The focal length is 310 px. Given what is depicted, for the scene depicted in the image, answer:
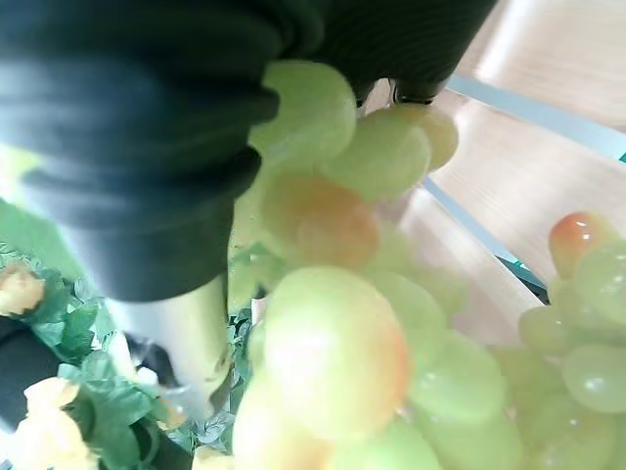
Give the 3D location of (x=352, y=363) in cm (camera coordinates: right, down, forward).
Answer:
(1.1, 2.2, 6.1)

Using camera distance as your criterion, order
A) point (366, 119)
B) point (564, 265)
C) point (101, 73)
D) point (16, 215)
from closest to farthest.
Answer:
point (101, 73) → point (366, 119) → point (564, 265) → point (16, 215)

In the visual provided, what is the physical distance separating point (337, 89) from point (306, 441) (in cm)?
7.8

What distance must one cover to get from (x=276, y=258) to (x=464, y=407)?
66 millimetres

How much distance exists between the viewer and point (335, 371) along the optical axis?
0.061 metres

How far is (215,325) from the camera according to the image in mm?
74

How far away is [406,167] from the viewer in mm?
86

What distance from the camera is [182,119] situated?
47mm

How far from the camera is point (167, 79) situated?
0.142 ft

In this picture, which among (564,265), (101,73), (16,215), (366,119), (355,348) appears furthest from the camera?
(16,215)

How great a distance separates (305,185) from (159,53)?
0.042 meters

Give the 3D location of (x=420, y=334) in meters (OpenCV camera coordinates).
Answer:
(0.035, 0.024, 0.089)

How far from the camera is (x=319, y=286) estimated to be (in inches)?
2.74

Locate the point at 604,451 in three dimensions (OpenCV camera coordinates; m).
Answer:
(0.090, 0.059, 0.088)

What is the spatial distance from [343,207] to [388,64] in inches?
1.33

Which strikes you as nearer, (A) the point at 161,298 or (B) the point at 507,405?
(A) the point at 161,298

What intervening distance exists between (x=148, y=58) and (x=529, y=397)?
14.0 cm

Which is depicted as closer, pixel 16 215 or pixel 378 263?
pixel 378 263

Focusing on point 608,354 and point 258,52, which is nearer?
point 258,52

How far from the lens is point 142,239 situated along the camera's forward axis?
0.181 feet

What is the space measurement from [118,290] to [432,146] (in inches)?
3.63

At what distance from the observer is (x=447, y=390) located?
86 millimetres

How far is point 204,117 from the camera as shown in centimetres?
4.8
